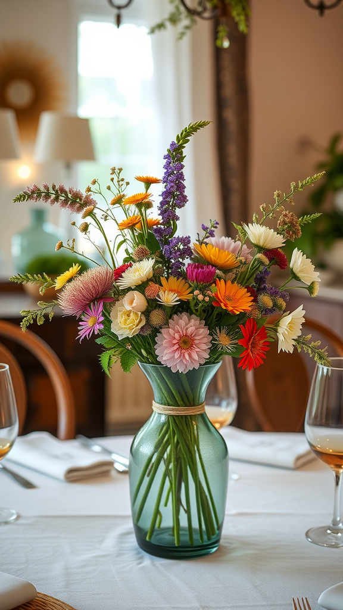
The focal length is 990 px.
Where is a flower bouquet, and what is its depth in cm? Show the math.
Location: (175, 329)
Edge pixels: (170, 146), (194, 554)
Apparent size = sqrt((194 - 170)**2 + (554 - 146)**2) = 409 px
Actual size ~ 54.1 cm
Depth = focal length * actual size / apparent size = 990 * 54.1 / 409 = 131.0 cm
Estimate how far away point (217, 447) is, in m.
1.330
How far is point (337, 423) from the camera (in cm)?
137.2
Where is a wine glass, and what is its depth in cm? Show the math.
Location: (222, 395)
Edge pixels: (218, 429), (227, 355)
Apparent size = sqrt((227 - 218)**2 + (429 - 355)**2) = 75 px
Actual size ~ 12.3 cm
Depth = focal length * actual size / apparent size = 990 * 12.3 / 75 = 162.4 cm
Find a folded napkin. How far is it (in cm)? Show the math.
Location: (57, 457)
Edge pixels: (13, 447), (112, 469)
Apparent size = sqrt((112 - 13)**2 + (469 - 447)**2) = 101 px
Actual size ~ 16.9 cm
Depth = focal length * actual size / apparent size = 990 * 16.9 / 101 = 165.7 cm
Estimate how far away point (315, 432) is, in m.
1.387
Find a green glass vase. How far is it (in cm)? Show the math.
Location: (178, 469)
Edge pixels: (177, 557), (178, 374)
Apparent size = sqrt((178 - 177)**2 + (557 - 374)**2) = 183 px
Actual size ~ 24.5 cm
Depth = focal length * actual size / apparent size = 990 * 24.5 / 183 = 132.5 cm
